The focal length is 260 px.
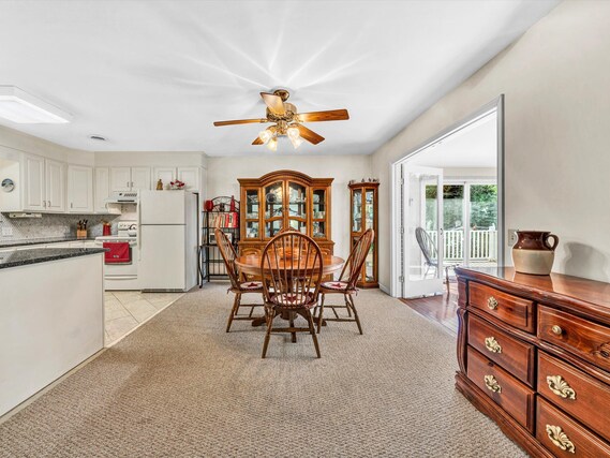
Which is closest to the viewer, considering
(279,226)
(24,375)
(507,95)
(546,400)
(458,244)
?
(546,400)

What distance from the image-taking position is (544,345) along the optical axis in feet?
3.81

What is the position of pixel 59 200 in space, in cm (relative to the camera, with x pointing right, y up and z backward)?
(-388, 46, -388)

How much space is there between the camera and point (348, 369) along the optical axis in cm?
193

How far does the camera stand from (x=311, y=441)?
129 centimetres

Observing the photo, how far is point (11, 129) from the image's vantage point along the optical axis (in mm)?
3213

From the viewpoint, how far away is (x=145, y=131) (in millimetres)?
3340

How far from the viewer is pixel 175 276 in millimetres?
3958

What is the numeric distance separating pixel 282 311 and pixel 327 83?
2014 mm

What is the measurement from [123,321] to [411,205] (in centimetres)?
398

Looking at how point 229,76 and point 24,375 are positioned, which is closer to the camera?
point 24,375

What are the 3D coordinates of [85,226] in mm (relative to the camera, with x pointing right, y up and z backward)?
(-3807, 38, -4274)

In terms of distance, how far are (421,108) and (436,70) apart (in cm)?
77

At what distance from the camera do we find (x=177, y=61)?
1.89 meters

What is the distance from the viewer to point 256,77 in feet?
6.98

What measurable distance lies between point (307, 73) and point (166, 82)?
1.21 meters

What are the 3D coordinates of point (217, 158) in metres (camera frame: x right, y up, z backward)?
(-1.63, 1.29, -4.66)

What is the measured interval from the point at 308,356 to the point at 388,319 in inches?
49.5

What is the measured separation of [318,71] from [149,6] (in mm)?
1185

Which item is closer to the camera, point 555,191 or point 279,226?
point 555,191

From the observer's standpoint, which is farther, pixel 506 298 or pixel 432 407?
pixel 432 407

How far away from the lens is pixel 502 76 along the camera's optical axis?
1890 millimetres

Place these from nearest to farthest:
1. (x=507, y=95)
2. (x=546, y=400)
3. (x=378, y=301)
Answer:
(x=546, y=400), (x=507, y=95), (x=378, y=301)
